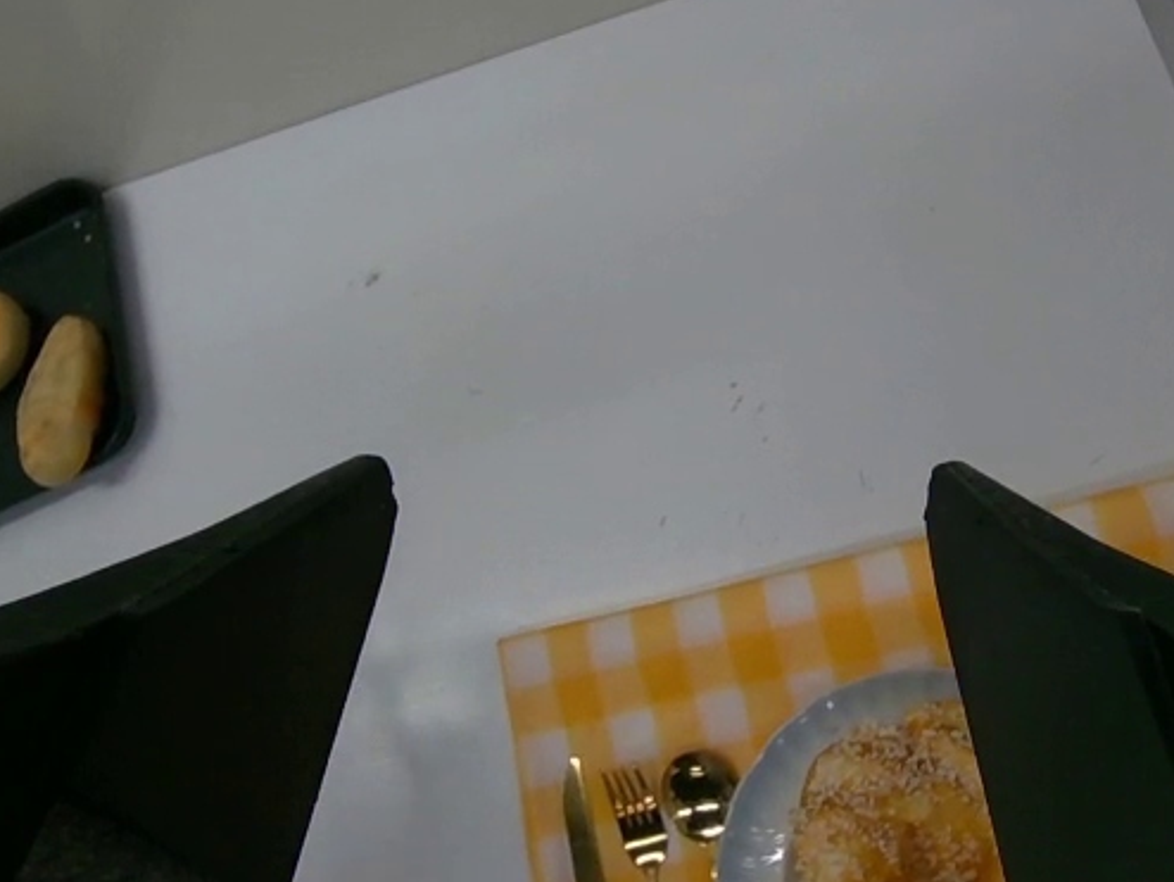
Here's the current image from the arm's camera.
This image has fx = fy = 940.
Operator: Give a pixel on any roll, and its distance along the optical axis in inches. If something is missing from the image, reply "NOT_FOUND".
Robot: x=60, y=400, 24 inches
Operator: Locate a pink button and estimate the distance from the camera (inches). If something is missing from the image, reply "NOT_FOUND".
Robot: NOT_FOUND
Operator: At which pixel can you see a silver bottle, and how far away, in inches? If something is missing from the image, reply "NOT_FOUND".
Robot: NOT_FOUND
